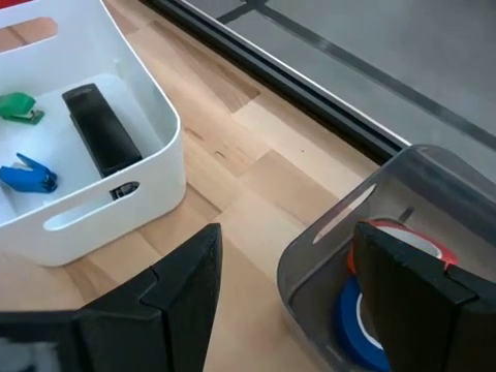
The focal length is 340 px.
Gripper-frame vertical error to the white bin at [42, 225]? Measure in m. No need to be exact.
0.03 down
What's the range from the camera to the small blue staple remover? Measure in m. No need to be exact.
0.26
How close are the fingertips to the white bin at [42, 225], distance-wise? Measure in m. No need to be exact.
0.16
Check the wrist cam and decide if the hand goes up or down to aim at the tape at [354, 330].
down
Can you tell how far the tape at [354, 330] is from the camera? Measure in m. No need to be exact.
0.20
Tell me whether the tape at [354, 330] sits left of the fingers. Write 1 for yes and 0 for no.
0
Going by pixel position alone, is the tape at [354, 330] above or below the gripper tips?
below
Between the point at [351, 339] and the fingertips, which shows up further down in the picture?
the point at [351, 339]
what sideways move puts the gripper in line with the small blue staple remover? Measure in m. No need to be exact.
0.19 to the left
